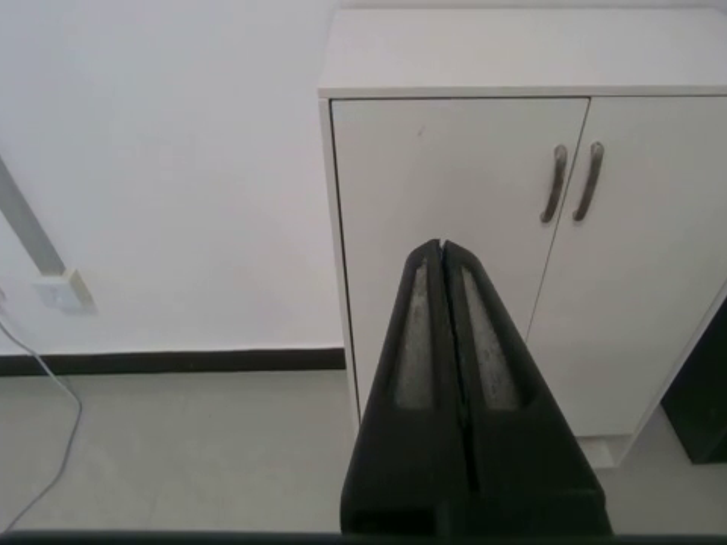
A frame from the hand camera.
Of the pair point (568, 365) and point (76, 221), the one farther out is point (76, 221).
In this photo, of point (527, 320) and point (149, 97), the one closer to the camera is point (527, 320).
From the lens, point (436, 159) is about 0.442 m away.
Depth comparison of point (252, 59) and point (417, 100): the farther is point (252, 59).
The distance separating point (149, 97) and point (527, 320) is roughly 0.573 m.
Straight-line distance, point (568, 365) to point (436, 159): 0.379 m.
